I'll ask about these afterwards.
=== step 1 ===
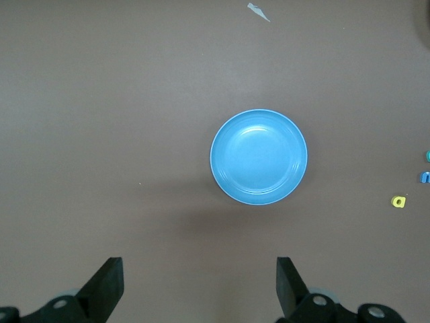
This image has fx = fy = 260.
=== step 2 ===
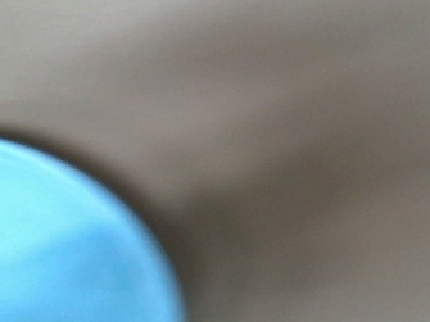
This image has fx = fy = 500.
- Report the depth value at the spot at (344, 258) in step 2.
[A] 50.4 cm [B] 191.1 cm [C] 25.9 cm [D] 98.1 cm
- C
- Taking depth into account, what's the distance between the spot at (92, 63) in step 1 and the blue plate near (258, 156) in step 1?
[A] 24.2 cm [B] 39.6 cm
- B
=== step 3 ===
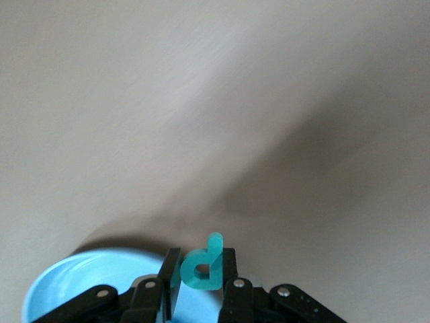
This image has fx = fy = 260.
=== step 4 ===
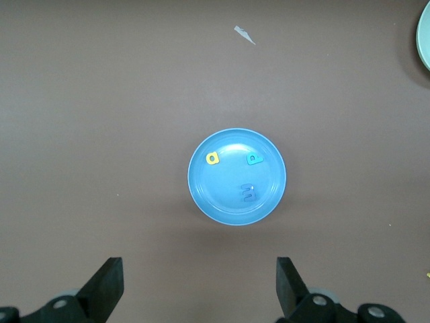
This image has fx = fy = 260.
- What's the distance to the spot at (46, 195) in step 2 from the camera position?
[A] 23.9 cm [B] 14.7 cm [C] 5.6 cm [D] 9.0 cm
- A
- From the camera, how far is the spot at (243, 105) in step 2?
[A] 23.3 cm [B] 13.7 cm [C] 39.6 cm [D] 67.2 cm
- A
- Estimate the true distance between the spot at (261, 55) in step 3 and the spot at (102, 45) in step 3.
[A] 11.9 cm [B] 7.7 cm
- A
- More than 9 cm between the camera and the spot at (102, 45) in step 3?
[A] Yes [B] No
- A
